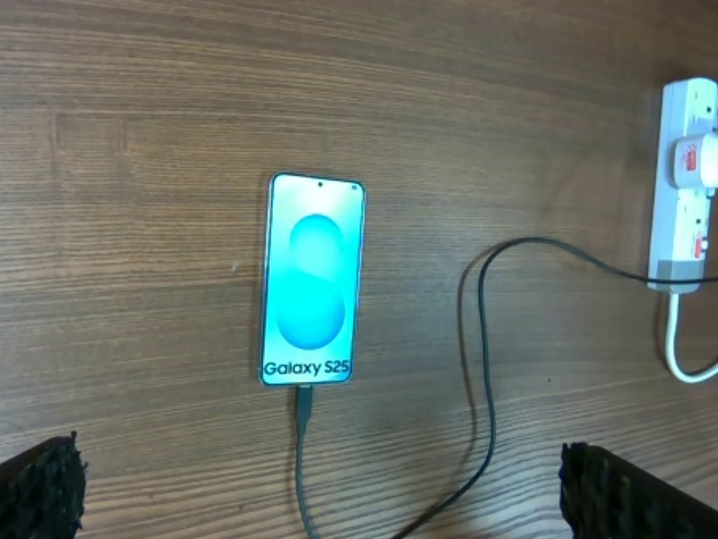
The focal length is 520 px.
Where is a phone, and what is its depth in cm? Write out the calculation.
Pixel: (316, 205)
Endpoints: (304, 383), (318, 178)
Span in pixels = √((318 - 304)² + (383 - 178)²) = 205 px
Actual span ≈ 14.4 cm
Distance from the camera = focal length · actual span / span in pixels = 520 · 14.4 / 205 = 36.5 cm
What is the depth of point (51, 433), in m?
0.309
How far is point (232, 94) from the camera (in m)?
0.332
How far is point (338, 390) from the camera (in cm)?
38.6
